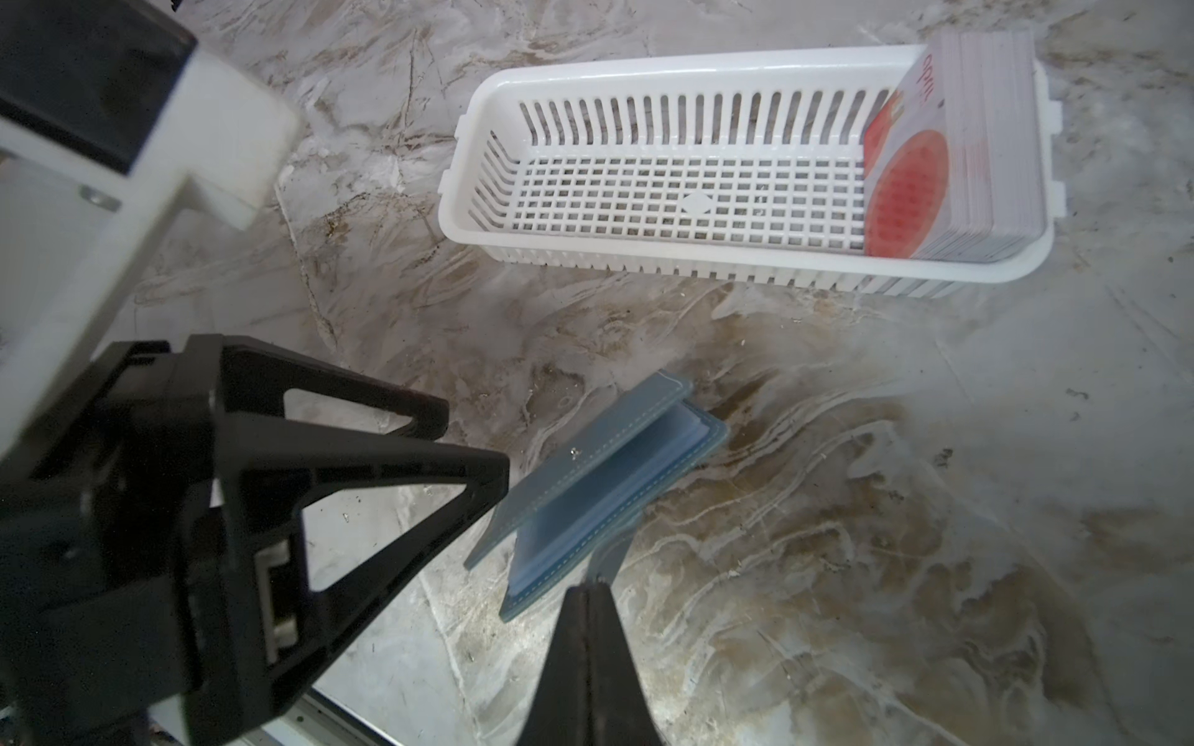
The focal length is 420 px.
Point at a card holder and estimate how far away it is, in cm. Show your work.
Pixel: (574, 508)
Opposite edges: (507, 581), (705, 412)
Size in the image = √((705 − 507)² + (581 − 412)²) = 260 px
Physical size ≈ 9.2 cm
Distance = focal length × physical size ÷ size in the image = 420 × 9.2 ÷ 260 = 14.9 cm
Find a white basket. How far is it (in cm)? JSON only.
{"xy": [665, 164], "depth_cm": 25.1}
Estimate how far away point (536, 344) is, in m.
0.24
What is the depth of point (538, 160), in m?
0.27
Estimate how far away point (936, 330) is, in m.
0.20
